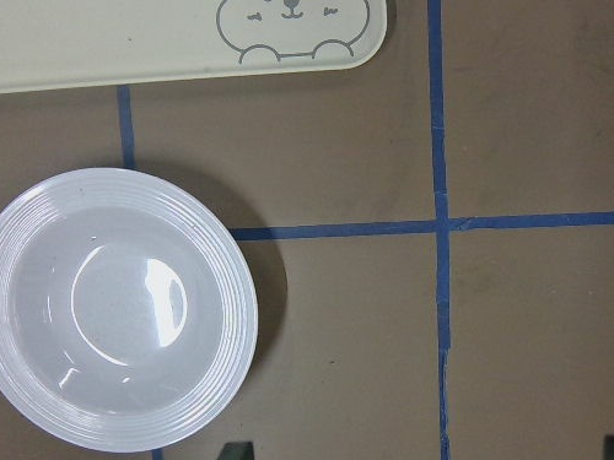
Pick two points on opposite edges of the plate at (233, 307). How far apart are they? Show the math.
Actual size: about 22.4 cm
Edges: (122, 169), (122, 452)
Size in pixels = 452 - 169 = 283 px
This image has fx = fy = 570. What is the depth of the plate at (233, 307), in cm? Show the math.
Distance from the camera = focal length * actual size / size in pixels = 570 * 22.4 / 283 = 45.1 cm
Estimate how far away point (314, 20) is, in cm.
42.9
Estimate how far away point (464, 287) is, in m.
0.461
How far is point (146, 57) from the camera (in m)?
0.435
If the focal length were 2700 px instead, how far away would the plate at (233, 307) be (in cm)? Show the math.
Distance from the camera = focal length * actual size / size in pixels = 2700 * 22.4 / 283 = 213.7 cm
